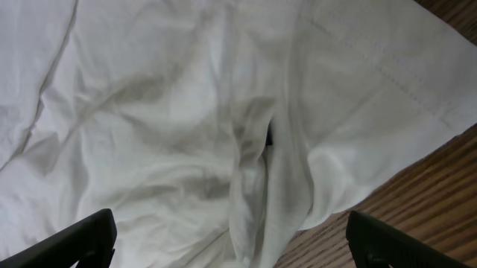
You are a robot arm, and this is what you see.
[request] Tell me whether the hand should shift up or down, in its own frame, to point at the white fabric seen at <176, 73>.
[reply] Up.
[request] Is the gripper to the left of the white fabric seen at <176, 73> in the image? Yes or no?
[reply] No.
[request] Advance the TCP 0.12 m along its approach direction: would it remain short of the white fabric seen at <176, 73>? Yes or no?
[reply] No.
